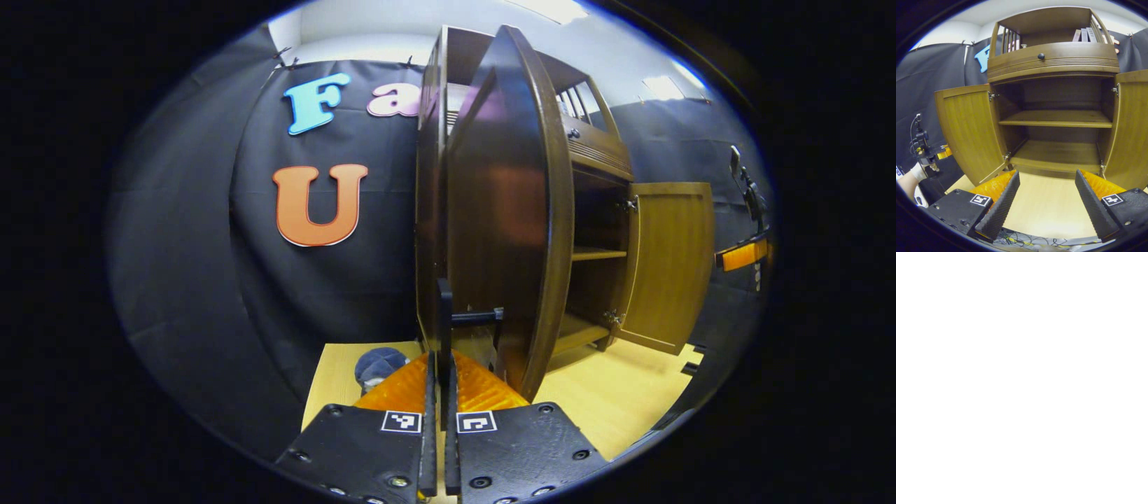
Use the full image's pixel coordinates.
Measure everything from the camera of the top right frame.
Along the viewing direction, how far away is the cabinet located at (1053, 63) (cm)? roughly 10.9 cm
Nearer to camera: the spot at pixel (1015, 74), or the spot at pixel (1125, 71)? the spot at pixel (1015, 74)
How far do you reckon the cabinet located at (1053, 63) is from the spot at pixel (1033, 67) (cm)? roughly 2.4 cm
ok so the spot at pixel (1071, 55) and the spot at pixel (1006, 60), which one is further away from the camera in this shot the spot at pixel (1006, 60)
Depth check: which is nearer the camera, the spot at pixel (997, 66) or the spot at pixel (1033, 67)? the spot at pixel (1033, 67)
